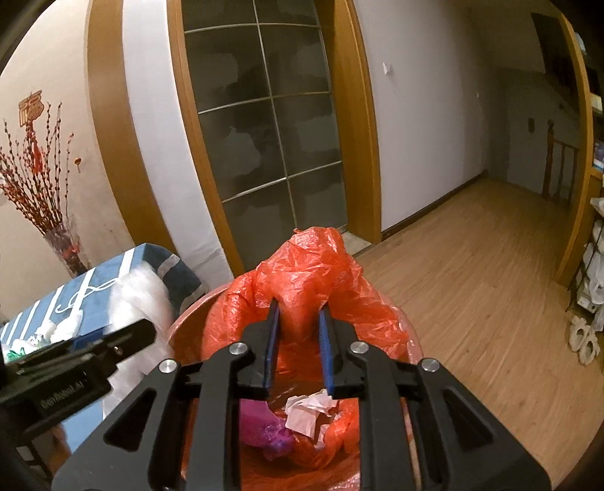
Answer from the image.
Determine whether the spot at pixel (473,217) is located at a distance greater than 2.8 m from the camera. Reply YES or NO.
NO
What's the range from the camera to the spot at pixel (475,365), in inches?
27.9 in, roughly.
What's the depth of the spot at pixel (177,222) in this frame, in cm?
The depth is 86.9 cm.
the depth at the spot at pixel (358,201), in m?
Close to 1.556 m.
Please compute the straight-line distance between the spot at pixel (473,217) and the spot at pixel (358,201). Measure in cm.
Around 121.9 cm.
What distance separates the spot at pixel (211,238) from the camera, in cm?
That's 98.0 cm.
